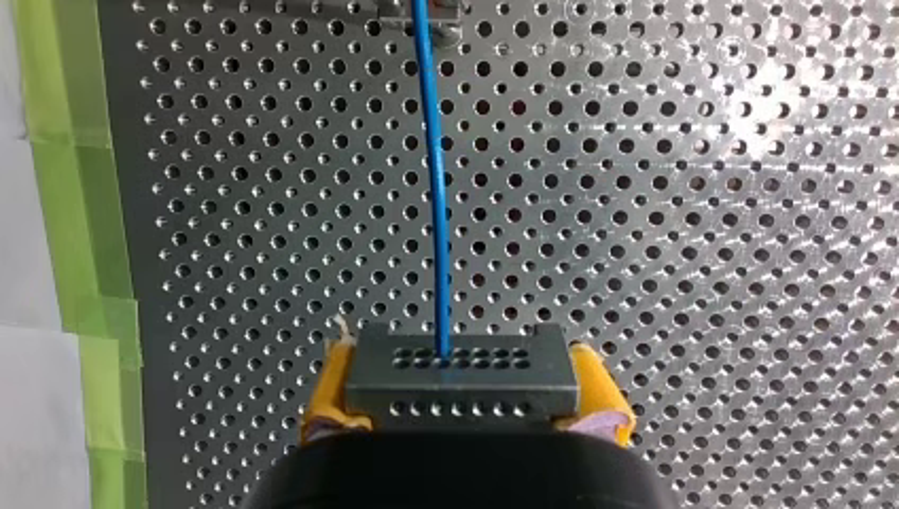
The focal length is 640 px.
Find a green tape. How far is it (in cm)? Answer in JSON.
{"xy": [58, 26], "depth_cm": 35.7}
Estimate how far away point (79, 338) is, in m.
0.408
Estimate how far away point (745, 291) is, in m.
0.371
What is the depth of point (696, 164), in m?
0.353
